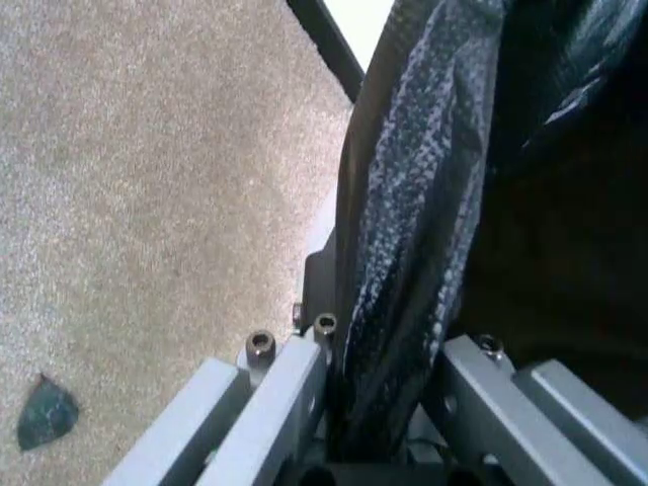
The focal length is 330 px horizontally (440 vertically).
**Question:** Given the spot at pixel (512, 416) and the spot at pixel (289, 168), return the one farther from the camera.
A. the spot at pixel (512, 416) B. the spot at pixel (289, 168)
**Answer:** B.

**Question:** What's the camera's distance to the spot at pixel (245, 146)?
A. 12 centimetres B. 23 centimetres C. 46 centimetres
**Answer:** C.

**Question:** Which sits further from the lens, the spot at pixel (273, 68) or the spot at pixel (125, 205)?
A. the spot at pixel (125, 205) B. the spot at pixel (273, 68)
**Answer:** B.

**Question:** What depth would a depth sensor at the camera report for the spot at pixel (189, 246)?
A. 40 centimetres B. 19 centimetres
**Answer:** A.

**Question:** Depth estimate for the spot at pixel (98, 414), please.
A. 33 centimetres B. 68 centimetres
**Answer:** A.

